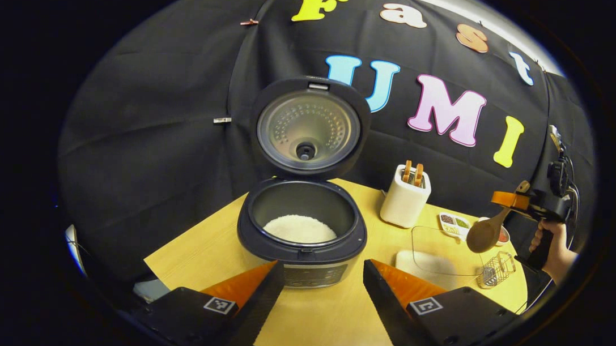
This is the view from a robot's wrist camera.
Estimate how far from the lens the point at [372, 96] is. Give it in cm.

68.0 cm

Estimate how far from the lens the point at [438, 67] is. Give it in cm.

49.4 cm

Estimate how far from the lens the point at [330, 95] is. Give it in cm.

27.6 cm

